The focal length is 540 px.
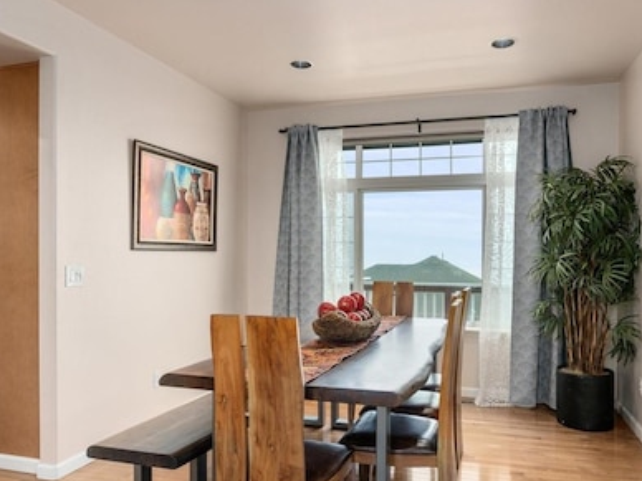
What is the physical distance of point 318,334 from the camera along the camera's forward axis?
103 inches

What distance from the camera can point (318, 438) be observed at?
3.52 m

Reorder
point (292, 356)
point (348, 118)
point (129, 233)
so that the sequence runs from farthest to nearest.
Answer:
point (348, 118) → point (129, 233) → point (292, 356)

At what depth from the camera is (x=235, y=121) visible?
513 centimetres

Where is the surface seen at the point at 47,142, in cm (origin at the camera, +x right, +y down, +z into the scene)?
(-148, -53, 311)

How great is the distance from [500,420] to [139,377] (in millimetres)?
2611

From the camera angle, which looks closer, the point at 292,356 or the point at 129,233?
the point at 292,356

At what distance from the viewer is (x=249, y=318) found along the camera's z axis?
1738 mm

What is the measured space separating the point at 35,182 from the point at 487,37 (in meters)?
2.78

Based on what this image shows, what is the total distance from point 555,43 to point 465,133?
1.20 meters

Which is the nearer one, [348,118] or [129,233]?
[129,233]

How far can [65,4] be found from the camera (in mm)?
3115

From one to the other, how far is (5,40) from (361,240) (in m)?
3.02

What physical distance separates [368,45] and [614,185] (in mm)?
1904

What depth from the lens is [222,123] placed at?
4.88 metres

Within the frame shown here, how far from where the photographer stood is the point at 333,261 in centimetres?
487

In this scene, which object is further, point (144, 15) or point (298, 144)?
point (298, 144)

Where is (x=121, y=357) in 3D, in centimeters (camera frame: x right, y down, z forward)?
(-129, 77, 362)

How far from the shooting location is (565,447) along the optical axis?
10.9ft

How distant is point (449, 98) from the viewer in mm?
4609

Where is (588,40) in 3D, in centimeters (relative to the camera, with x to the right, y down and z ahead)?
(170, -126, 341)

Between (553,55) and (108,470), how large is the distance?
151 inches

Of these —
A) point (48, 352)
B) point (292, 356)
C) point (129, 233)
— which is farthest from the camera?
point (129, 233)
